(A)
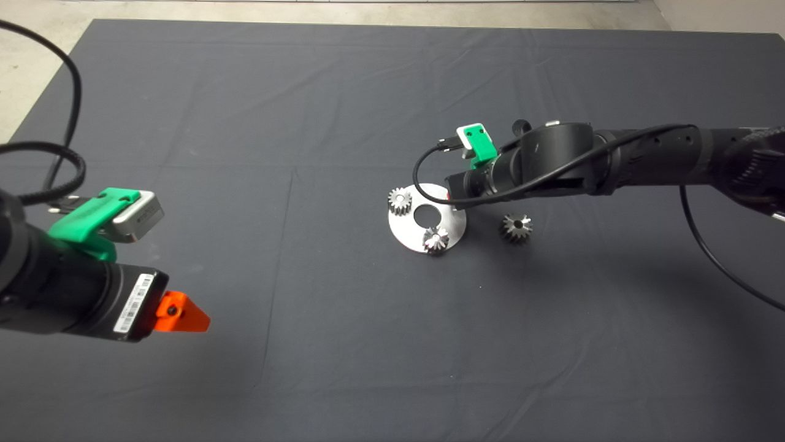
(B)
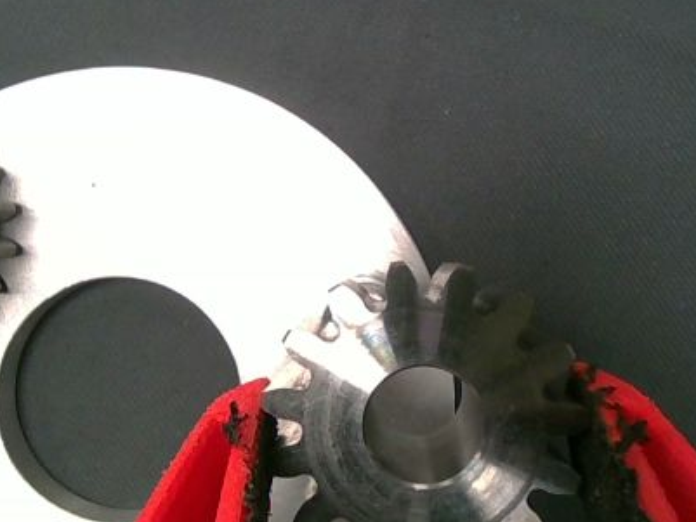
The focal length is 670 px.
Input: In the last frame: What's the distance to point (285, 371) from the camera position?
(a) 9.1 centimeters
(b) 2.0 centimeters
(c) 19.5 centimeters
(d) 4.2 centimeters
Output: (a)
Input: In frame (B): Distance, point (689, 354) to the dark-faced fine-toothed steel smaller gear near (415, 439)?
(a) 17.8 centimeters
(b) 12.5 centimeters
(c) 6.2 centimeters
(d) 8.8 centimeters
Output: (d)
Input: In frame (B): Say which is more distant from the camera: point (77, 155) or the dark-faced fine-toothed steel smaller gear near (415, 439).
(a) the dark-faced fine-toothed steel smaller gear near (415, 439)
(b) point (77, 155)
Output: (b)
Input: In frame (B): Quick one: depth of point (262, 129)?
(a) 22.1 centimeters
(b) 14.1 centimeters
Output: (b)
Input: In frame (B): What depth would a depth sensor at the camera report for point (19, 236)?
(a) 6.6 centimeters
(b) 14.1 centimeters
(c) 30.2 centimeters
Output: (b)
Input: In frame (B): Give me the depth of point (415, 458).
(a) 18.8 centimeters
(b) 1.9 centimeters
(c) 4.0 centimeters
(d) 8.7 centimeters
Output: (d)
